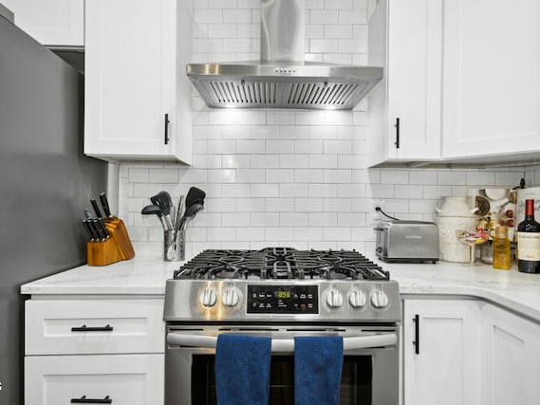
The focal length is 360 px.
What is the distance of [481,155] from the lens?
1.64 metres

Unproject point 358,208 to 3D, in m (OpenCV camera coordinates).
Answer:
(0.53, 0.03, 2.19)

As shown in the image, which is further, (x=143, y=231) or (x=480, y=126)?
(x=143, y=231)

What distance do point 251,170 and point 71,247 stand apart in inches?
40.7

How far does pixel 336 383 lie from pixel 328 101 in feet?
4.61

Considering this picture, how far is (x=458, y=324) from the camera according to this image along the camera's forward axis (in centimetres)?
141

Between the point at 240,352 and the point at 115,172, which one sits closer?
the point at 240,352

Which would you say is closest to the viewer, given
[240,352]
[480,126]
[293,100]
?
[240,352]

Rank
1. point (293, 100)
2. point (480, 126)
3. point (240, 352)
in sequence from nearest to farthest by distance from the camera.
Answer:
1. point (240, 352)
2. point (480, 126)
3. point (293, 100)

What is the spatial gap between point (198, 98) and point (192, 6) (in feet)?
1.79

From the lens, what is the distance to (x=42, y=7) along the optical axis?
176 centimetres

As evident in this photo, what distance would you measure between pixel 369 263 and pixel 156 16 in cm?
157

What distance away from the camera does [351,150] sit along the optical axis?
220cm

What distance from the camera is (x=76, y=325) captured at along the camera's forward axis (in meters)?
1.41

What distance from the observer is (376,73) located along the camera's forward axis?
162 cm

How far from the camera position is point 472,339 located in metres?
1.40

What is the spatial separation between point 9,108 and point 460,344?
1917 mm

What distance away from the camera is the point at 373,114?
2.07 metres

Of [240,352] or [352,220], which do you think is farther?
[352,220]

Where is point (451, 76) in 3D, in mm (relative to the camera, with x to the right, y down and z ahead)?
(869, -605, 1733)

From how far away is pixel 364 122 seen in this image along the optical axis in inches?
86.3

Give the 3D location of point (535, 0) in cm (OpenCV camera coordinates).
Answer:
(106, -81, 144)

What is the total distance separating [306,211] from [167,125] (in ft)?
3.07
